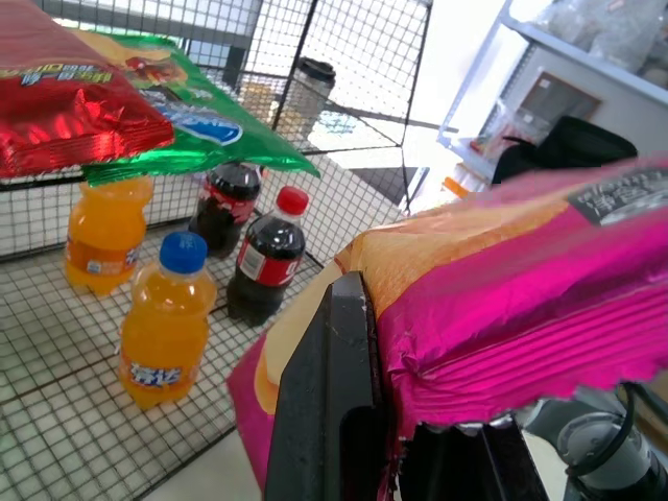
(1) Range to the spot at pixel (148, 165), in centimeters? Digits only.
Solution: 18.9
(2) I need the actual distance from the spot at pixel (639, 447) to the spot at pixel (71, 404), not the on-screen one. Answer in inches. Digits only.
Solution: 16.5
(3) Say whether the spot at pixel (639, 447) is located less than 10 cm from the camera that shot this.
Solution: No
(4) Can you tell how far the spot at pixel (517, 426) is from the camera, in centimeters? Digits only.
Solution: 6.3
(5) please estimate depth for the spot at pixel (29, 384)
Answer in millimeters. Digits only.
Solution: 307
